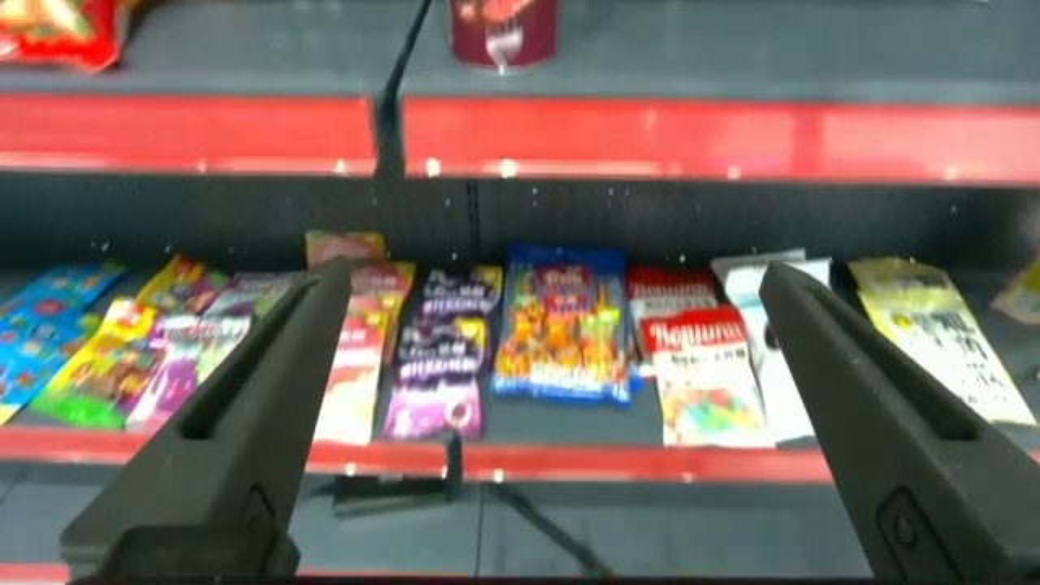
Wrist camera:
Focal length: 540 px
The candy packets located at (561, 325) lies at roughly 64 centimetres from the camera.
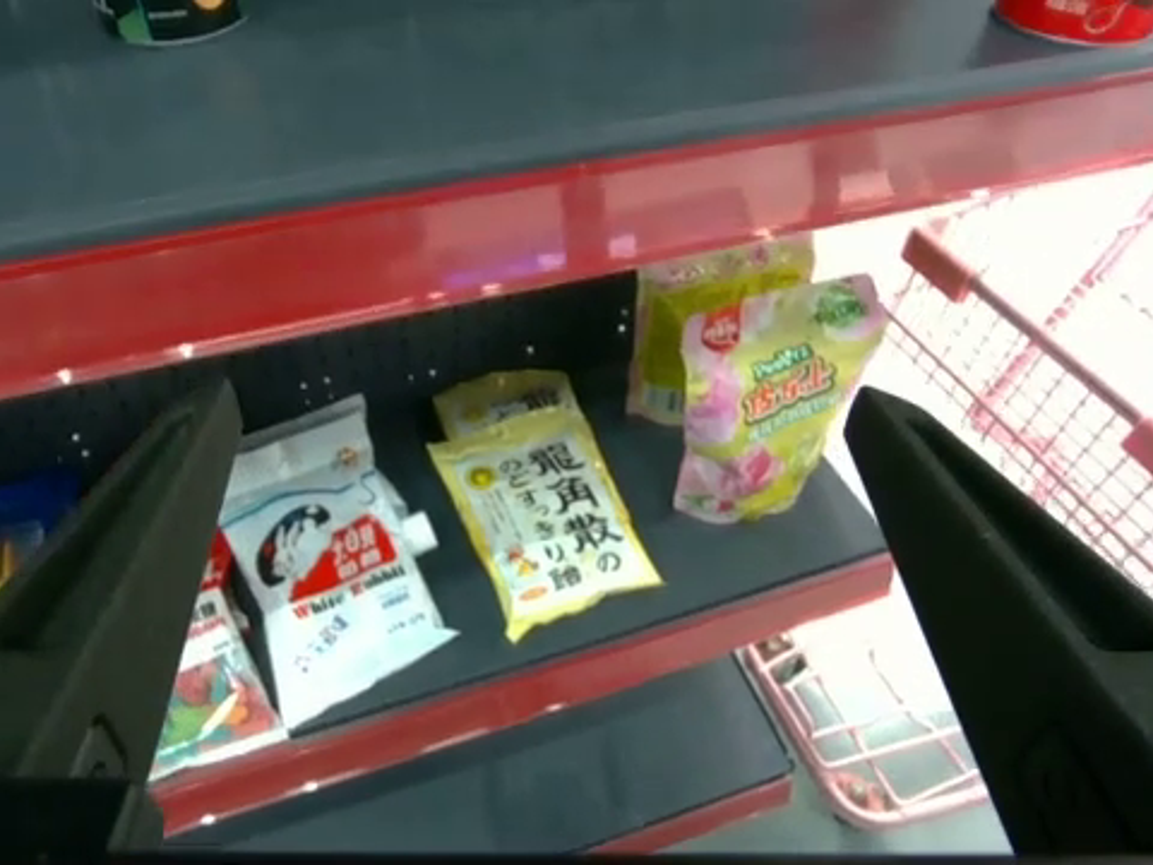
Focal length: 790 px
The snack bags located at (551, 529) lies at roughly 62 centimetres from the camera.
